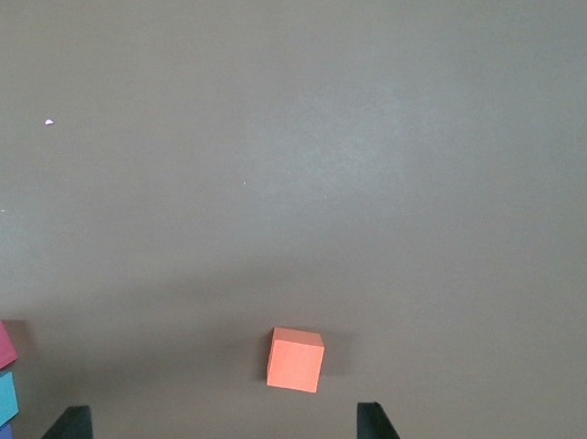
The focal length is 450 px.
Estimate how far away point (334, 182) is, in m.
0.59
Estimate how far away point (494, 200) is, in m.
0.58
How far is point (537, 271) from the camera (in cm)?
58.5
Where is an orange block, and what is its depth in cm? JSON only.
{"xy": [295, 357], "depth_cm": 55.0}
